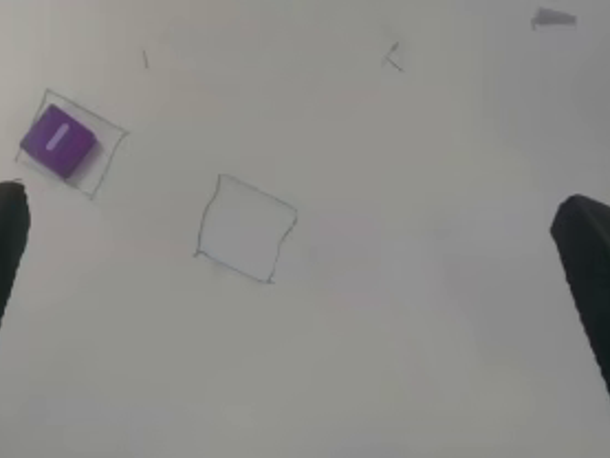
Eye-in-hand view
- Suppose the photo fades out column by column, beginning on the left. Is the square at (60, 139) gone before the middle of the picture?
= yes
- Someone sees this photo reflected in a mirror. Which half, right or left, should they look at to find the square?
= right
